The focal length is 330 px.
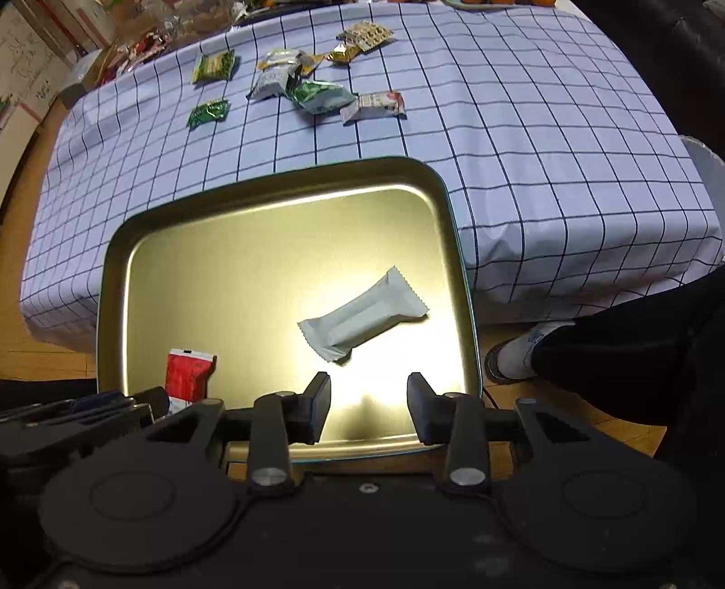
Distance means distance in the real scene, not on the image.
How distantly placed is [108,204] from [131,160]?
6.9 cm

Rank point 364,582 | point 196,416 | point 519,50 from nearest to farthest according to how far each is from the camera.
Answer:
1. point 364,582
2. point 196,416
3. point 519,50

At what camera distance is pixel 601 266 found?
27.2 centimetres

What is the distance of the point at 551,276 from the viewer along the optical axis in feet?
0.915

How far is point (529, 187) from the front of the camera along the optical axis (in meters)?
0.255

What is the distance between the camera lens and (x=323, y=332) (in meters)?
0.224

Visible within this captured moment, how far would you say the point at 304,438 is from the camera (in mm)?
90

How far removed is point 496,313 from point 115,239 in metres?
0.396

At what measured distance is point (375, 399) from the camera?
0.224m

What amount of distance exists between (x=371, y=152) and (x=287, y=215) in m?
0.097

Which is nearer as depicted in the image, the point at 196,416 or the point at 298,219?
the point at 196,416

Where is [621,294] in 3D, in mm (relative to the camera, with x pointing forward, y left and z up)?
(324, -301, 2)

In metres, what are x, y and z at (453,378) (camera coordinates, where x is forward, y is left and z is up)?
(0.221, -0.057, -0.056)

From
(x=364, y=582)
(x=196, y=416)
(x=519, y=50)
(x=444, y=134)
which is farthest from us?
(x=519, y=50)

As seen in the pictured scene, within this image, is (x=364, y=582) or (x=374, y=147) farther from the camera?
(x=374, y=147)

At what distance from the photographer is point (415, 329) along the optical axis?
0.234 m

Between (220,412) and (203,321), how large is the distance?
0.663 ft

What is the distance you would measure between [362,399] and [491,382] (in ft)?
1.138

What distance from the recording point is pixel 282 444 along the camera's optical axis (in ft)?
0.218

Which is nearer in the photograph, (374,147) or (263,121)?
(374,147)

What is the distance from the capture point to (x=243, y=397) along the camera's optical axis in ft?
0.769

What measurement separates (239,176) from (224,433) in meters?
0.289

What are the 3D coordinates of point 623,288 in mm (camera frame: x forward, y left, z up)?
(308, -289, 9)
